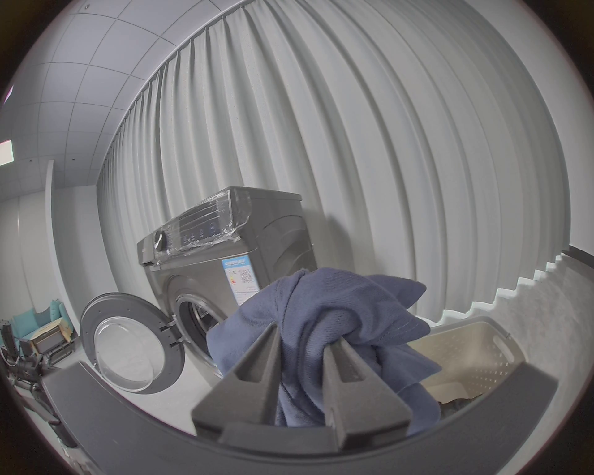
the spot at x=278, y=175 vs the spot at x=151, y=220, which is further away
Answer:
The spot at x=151, y=220.
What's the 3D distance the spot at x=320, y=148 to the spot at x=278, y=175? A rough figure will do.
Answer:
It comes to 26 centimeters.
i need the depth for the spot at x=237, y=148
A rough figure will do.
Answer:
Its depth is about 88 centimeters.
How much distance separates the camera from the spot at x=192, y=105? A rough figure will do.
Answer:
Roughly 86 centimeters from the viewpoint.
